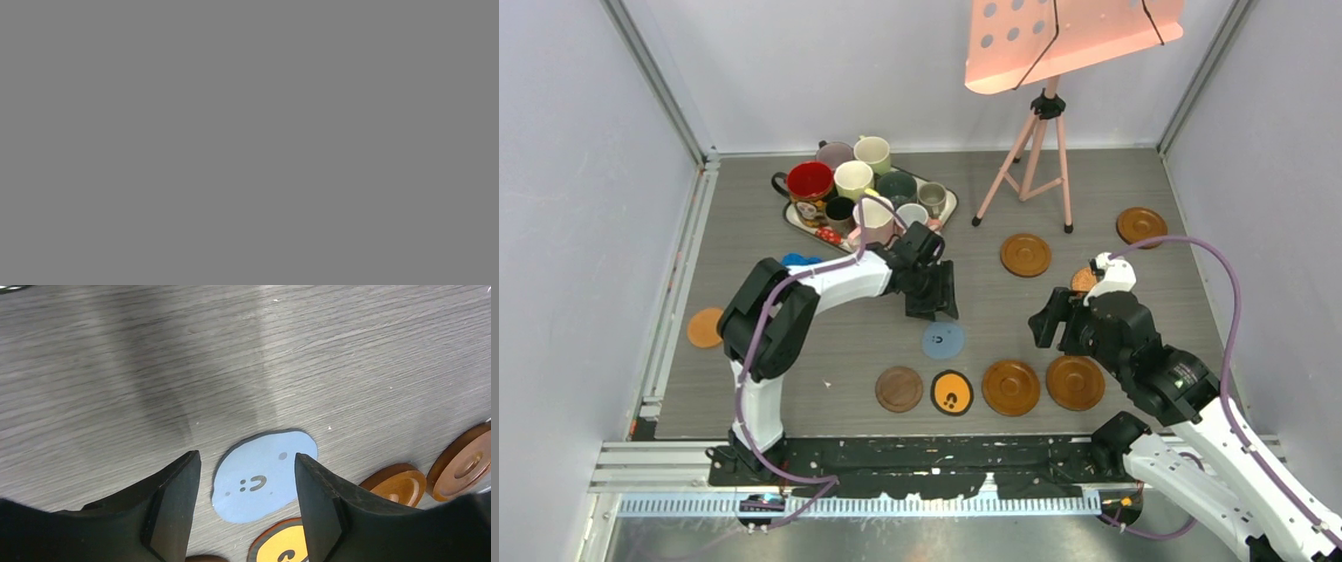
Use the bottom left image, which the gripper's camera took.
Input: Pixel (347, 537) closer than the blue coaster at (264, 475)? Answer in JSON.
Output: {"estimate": true}
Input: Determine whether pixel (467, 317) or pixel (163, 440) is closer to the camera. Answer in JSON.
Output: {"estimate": "pixel (163, 440)"}
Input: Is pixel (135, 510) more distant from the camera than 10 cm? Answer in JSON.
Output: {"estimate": false}
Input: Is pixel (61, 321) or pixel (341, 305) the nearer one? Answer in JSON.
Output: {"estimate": "pixel (61, 321)"}
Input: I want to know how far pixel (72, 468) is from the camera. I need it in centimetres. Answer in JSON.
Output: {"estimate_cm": 14.1}
